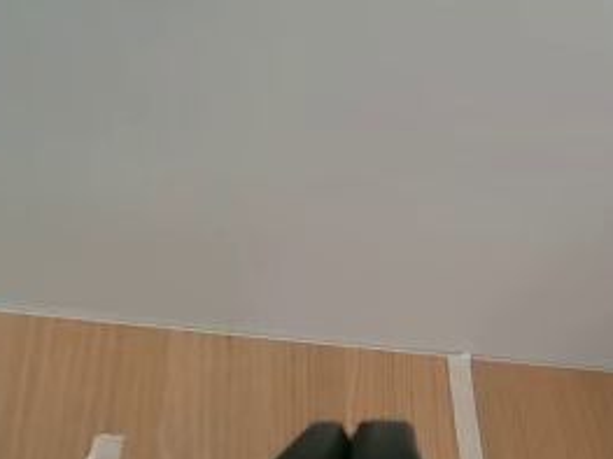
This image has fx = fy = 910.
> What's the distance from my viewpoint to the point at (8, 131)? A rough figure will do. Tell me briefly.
The point at (8, 131) appears at a camera distance of 36 cm.
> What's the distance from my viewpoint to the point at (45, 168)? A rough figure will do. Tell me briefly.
The point at (45, 168) appears at a camera distance of 37 cm.
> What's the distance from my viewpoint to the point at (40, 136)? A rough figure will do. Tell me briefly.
The point at (40, 136) appears at a camera distance of 36 cm.
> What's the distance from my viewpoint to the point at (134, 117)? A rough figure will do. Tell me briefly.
The point at (134, 117) appears at a camera distance of 35 cm.
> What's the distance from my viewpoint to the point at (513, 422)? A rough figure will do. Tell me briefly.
The point at (513, 422) appears at a camera distance of 45 cm.
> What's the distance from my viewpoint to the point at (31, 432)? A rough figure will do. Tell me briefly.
The point at (31, 432) appears at a camera distance of 40 cm.
